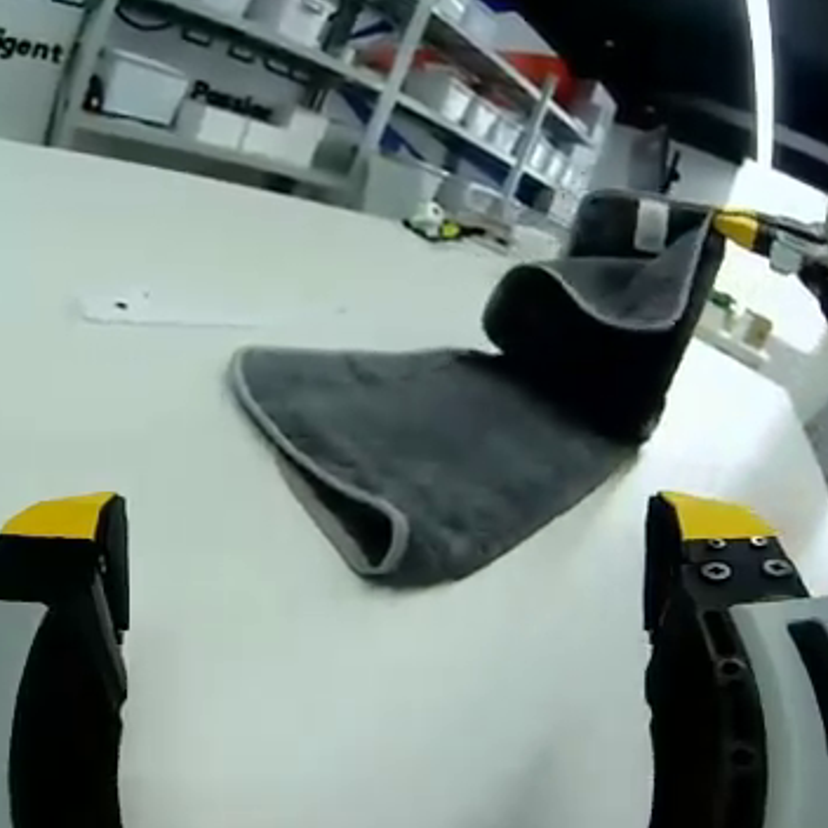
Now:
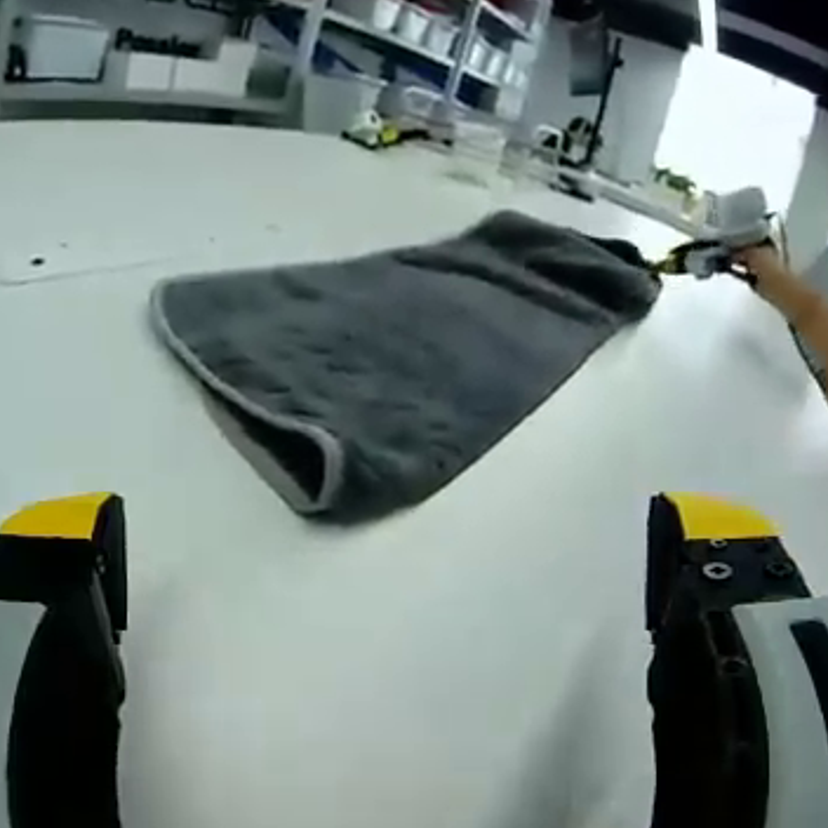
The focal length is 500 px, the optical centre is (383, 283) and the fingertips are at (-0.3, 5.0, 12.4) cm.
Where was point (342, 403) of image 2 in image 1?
[404, 482]
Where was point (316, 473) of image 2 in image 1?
[381, 542]
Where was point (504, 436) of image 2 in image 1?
[540, 528]
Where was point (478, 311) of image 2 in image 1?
[525, 415]
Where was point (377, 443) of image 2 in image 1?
[434, 521]
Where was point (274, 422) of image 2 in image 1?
[346, 492]
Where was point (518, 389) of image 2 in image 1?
[556, 489]
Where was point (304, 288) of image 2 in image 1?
[374, 374]
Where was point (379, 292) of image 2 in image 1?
[439, 387]
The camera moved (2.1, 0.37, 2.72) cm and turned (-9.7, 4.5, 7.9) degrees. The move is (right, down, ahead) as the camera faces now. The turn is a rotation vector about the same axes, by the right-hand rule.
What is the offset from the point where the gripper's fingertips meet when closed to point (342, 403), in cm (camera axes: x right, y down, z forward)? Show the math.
In image 1: (404, 482)
Lens distortion: too large to triangulate
Estimated depth: about 23.1 cm
Right of the camera = (x - centre x) * depth / focal length = (342 - 383) * 23.1 / 500 = -1.9 cm
Down from the camera = (y - centre y) * depth / focal length = (403 - 283) * 23.1 / 500 = 5.5 cm
From the fingertips = (right, down, depth) - fingertips = (-1.9, 5.5, 23.1) - (-0.3, 5.0, 12.4) = (-1.6, 0.5, 10.7) cm
Would the fingertips close on that exact spot? no
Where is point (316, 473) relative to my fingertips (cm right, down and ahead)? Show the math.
In image 1: (381, 542)
Lens distortion: too large to triangulate
Estimated depth: about 18.7 cm
Right of the camera: about -2.7 cm
Down from the camera: about 7.5 cm
From the fingertips = (right, down, depth) - fingertips = (-2.7, 7.5, 18.7) - (-0.3, 5.0, 12.4) = (-2.4, 2.5, 6.3) cm
Would the fingertips close on that exact spot? no
